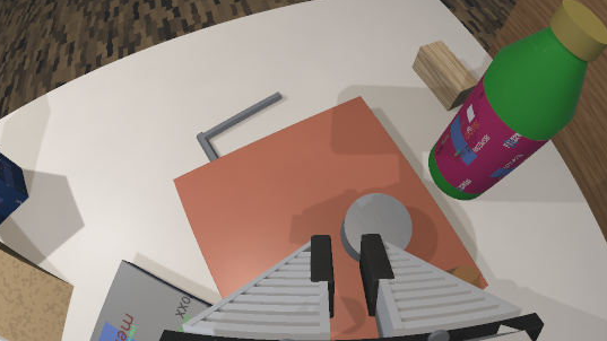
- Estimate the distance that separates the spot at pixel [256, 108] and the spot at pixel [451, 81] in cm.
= 16.2
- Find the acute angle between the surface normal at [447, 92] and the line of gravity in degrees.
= 90
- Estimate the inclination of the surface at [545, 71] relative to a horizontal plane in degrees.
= 65
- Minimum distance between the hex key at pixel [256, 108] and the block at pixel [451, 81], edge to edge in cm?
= 12.7
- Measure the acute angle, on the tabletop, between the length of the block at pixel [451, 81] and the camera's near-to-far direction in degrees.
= 29
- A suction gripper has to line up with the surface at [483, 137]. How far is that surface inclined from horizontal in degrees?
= 90
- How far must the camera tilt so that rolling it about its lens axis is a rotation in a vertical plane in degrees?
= 66
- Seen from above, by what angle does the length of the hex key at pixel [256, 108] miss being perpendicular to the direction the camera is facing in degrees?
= 35
